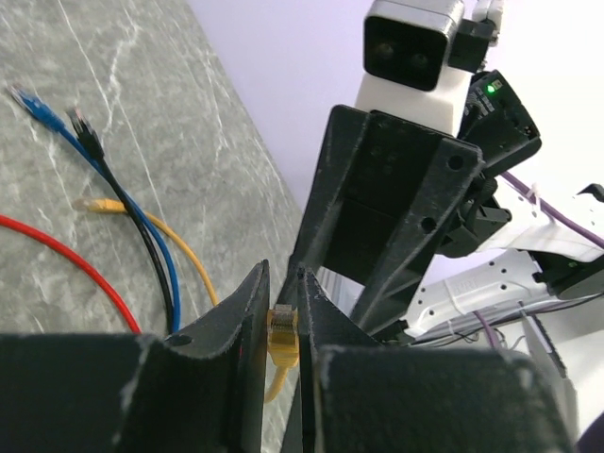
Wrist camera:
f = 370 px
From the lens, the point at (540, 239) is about 37 cm away.
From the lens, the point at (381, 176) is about 20 cm away.
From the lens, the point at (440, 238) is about 18 cm away.
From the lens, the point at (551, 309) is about 67 cm away.
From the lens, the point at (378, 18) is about 17 cm away.
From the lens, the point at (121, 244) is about 32 cm away.
